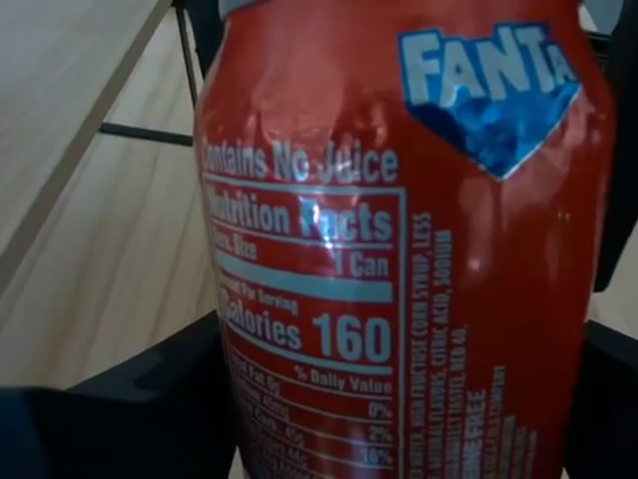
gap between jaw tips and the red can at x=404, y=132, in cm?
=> 6.7
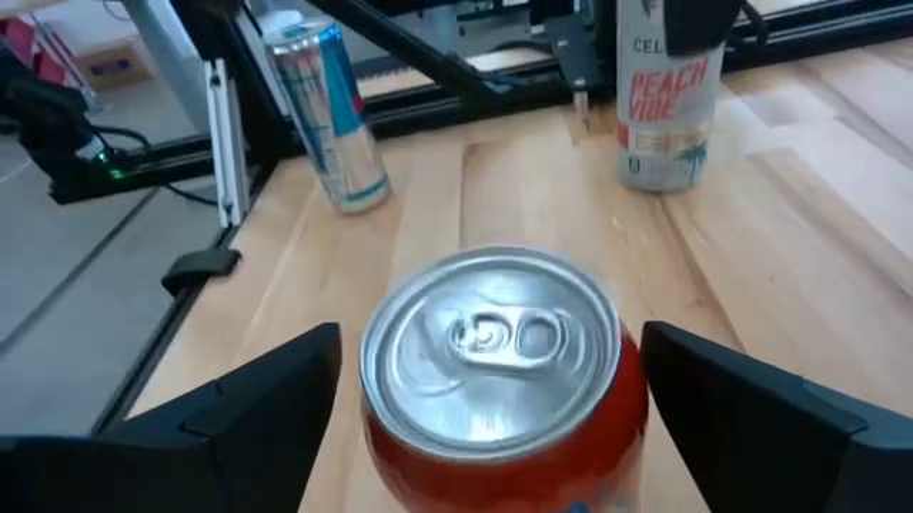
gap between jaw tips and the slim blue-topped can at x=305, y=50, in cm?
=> 26.1
